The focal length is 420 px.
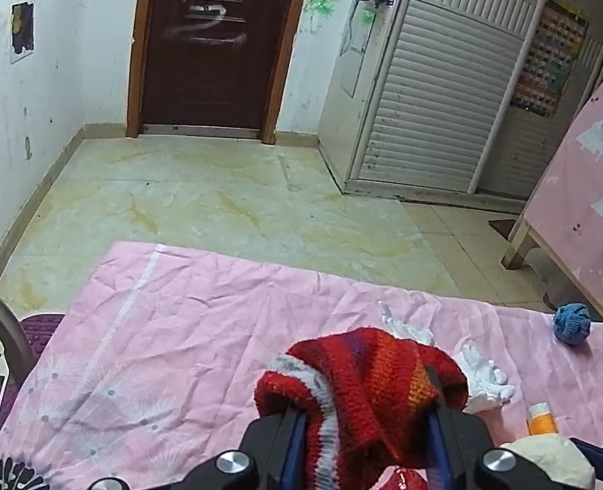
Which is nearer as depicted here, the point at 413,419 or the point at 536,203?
the point at 413,419

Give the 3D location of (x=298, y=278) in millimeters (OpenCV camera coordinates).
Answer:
(-2, 24, 297)

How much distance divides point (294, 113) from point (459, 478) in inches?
100.23

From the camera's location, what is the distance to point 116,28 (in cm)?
193.1

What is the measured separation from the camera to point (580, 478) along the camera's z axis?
0.14 metres

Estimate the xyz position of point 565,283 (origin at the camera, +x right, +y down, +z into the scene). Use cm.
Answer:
(111.5, 14.8, 153.1)

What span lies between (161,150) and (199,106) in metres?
0.37

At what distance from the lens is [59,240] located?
1453 mm

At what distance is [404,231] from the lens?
6.330ft

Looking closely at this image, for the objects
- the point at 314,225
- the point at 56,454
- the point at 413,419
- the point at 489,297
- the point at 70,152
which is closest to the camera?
the point at 413,419

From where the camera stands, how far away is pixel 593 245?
132.7cm

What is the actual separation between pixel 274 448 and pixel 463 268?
182.6cm

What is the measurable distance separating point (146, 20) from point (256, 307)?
2266mm

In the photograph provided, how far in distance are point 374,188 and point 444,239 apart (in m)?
0.45

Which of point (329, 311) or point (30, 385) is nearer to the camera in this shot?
point (30, 385)

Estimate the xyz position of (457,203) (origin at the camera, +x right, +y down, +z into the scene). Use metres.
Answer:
(0.873, -0.243, 2.259)

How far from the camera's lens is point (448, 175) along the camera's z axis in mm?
2165

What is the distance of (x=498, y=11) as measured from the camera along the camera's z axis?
1.62 meters

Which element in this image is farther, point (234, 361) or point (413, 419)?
point (234, 361)

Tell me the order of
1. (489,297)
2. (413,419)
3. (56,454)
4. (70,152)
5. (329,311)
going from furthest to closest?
(70,152)
(489,297)
(329,311)
(56,454)
(413,419)

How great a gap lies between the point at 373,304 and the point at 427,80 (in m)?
1.82

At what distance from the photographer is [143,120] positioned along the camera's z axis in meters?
2.33

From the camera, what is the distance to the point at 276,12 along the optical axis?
209.7cm
